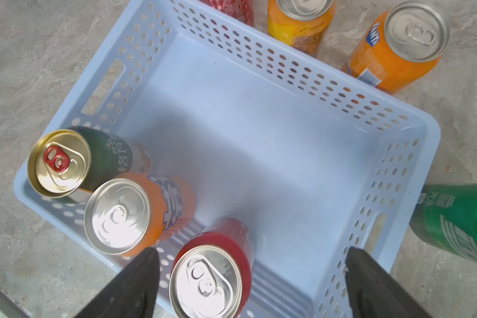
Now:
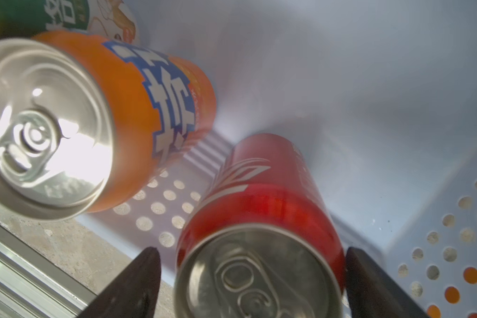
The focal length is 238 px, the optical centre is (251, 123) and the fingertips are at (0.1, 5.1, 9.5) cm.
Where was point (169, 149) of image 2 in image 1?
[169, 222]
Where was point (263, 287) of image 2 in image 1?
[209, 276]
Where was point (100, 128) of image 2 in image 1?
[144, 210]
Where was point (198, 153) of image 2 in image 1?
[182, 234]
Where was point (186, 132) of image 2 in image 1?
[177, 215]
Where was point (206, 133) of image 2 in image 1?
[189, 220]
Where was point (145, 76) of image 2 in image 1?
[161, 188]
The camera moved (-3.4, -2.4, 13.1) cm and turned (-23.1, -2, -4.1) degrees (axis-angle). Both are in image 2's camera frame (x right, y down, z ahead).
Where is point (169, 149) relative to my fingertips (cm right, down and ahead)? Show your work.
Match in image 1: (169, 222)
Lens distortion: small, but non-square pixels can throw off triangulation
Estimated depth: about 10.3 cm
Right of the camera = (x - centre x) * depth / focal length = (169 - 251) * 10.3 / 238 = -3.5 cm
Down from the camera = (y - centre y) * depth / focal length = (149 - 123) * 10.3 / 238 = 1.1 cm
Offset = (right, down, depth) - fingertips = (-3.5, 1.1, 10.3) - (0.1, 5.1, 9.5) = (-3.6, -4.0, 0.8) cm
Between the fingers? no
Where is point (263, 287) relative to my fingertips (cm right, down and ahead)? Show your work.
Match in image 1: (209, 276)
Lens distortion: small, but non-square pixels can throw off triangulation
Estimated depth: about 7.7 cm
Right of the camera: about 0.4 cm
Down from the camera: about 4.9 cm
Offset = (right, down, depth) - fingertips = (0.4, 4.9, 7.7) - (0.1, 5.1, 9.5) = (0.3, -0.2, -1.8) cm
Between the fingers? yes
